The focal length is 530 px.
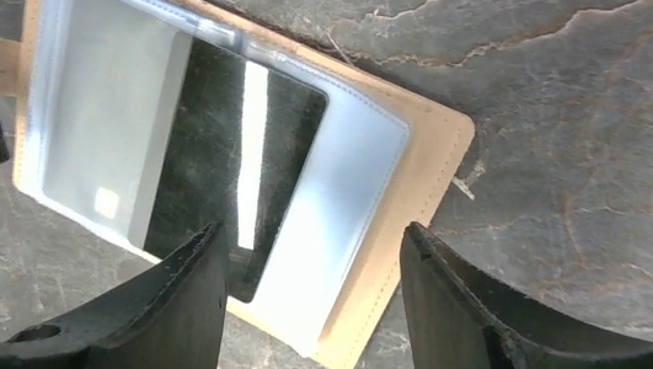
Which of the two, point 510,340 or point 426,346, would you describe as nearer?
point 510,340

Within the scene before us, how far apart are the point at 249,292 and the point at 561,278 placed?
10.5 cm

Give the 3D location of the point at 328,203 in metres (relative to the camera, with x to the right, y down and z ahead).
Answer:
(0.001, 0.006, 0.179)

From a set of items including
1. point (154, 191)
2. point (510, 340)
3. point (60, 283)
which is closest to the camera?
point (510, 340)

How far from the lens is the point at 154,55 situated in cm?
17.7

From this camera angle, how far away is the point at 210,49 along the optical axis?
171 mm

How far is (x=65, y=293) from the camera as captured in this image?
240mm

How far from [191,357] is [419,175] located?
0.311 feet

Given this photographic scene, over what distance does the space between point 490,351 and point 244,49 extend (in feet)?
0.42

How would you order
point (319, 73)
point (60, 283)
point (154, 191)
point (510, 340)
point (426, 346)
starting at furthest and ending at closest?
point (60, 283) > point (154, 191) > point (319, 73) > point (426, 346) > point (510, 340)

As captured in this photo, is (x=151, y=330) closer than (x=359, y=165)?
Yes

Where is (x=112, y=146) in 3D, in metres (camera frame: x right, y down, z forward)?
(-0.078, -0.014, 0.193)

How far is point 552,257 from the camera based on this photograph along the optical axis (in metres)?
0.16

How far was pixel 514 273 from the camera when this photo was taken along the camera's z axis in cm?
17.0

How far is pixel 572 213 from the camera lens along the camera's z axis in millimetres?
158

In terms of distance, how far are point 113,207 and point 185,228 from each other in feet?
0.10

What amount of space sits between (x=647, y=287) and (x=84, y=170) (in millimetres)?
195

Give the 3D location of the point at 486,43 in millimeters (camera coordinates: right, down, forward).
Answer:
(45, -40, 149)

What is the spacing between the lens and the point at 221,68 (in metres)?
0.17

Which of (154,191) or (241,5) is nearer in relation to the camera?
(241,5)

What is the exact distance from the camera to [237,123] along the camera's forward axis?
175 mm

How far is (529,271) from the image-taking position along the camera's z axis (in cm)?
16.8

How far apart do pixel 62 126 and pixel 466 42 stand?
0.15 metres
